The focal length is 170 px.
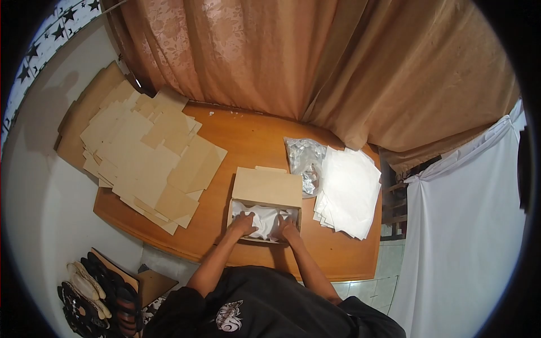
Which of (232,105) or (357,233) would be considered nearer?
(357,233)

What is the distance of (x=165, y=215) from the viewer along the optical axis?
25.00 inches

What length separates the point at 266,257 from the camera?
63.7 cm

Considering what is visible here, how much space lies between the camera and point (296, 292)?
1.004ft

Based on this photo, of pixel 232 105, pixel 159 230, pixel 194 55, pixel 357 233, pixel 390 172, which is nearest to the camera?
pixel 194 55

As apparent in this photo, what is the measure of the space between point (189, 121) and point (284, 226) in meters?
0.647

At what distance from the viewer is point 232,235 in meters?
0.482

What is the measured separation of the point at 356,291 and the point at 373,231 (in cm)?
98.7

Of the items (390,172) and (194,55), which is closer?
(194,55)

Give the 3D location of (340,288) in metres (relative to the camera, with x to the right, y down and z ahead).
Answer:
(0.685, 1.083, 1.208)

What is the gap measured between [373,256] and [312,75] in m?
0.876

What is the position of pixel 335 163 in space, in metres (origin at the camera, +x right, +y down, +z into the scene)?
(0.341, -0.032, 0.801)

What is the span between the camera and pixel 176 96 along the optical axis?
0.790 meters

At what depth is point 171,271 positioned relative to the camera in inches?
43.24

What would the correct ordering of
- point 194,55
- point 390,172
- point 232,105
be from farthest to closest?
point 390,172 → point 232,105 → point 194,55

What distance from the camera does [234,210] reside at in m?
0.648

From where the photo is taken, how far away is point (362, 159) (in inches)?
32.96

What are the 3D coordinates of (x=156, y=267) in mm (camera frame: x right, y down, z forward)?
(-899, 811, 1055)

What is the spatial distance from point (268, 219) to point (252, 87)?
1.828 feet

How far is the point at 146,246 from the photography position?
1.153 metres

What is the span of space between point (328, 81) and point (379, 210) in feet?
2.226

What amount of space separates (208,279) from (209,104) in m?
0.825
